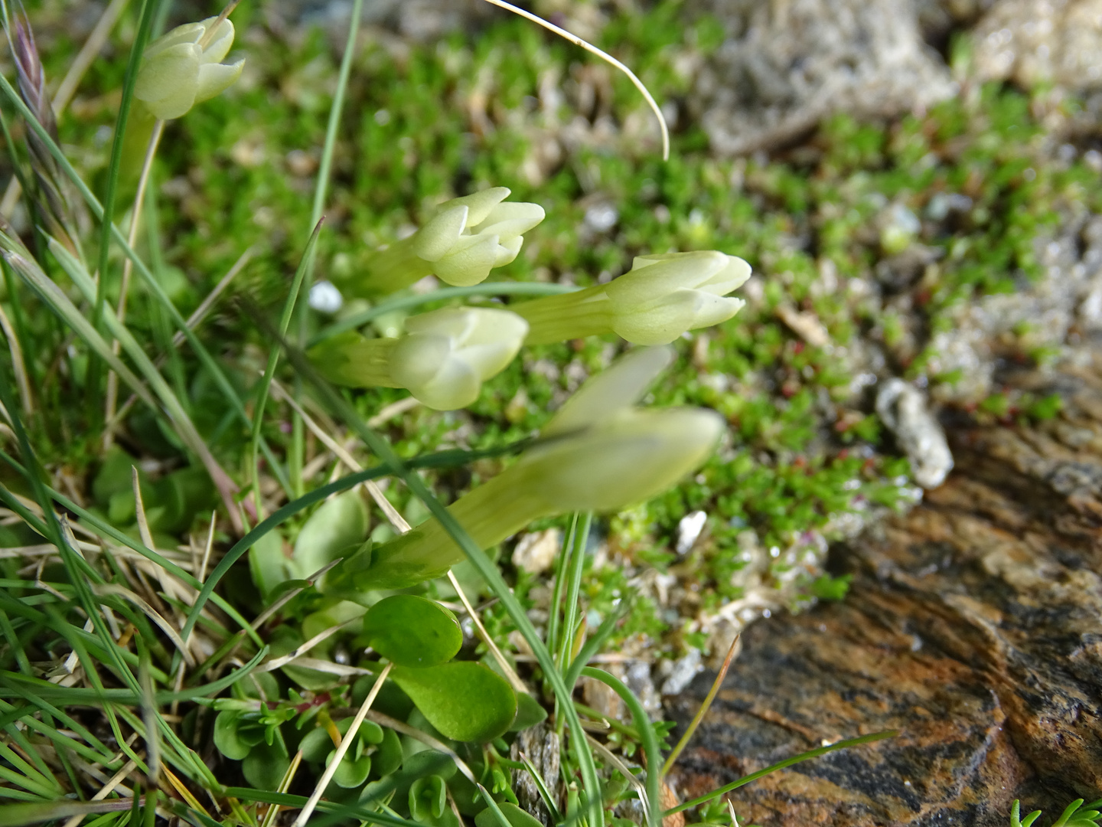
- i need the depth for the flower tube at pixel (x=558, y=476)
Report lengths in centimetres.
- approximately 6.9 centimetres
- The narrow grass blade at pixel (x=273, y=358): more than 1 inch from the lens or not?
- yes
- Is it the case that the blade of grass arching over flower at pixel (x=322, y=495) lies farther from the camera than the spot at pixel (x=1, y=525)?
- no
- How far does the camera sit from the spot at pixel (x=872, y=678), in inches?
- approximately 4.2 inches
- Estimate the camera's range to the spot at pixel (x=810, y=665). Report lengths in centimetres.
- approximately 11.0 centimetres
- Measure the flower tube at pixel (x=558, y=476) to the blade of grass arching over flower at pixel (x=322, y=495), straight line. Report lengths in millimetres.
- approximately 18 millimetres
